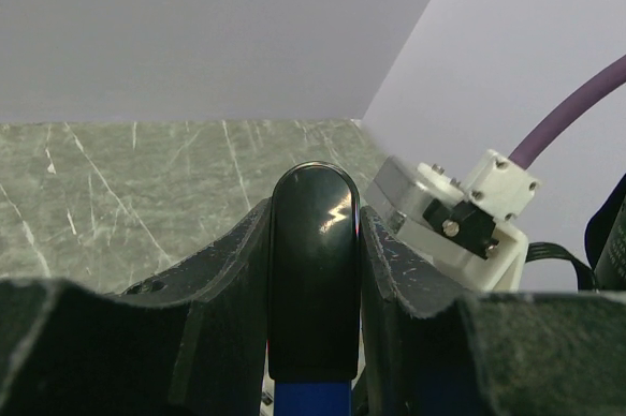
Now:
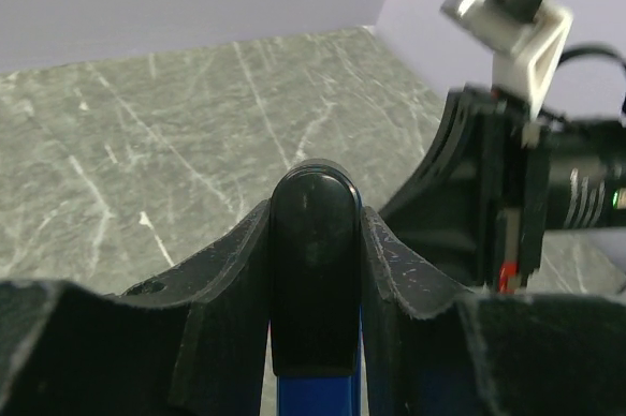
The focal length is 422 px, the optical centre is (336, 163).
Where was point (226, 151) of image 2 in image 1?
[200, 232]
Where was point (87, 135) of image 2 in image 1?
[48, 200]
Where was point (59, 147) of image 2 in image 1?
[13, 210]
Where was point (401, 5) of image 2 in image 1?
[389, 104]
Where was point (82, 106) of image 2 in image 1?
[49, 168]
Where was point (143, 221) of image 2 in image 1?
hidden
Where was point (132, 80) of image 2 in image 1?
[110, 147]
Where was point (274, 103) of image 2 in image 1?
[257, 186]
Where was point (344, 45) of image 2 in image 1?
[331, 135]
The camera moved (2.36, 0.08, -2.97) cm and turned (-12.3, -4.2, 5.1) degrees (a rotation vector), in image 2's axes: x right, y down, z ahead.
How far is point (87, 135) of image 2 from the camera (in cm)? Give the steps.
Match in image 1: (48, 200)
Lens distortion: small
With the camera's turn undone = (48, 200) rotated by (12.3, 4.2, -5.1) degrees = (92, 133)
Parallax in x = 92 - 87 = 5 px, too small to triangulate
Depth by eye ≈ 51.9 cm
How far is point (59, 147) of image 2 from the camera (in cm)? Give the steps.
Match in image 1: (13, 210)
Lens distortion: small
With the camera's turn undone = (13, 210) rotated by (12.3, 4.2, -5.1) degrees = (63, 145)
Parallax in x = 63 - 59 = 4 px, too small to triangulate
Depth by eye ≈ 49.6 cm
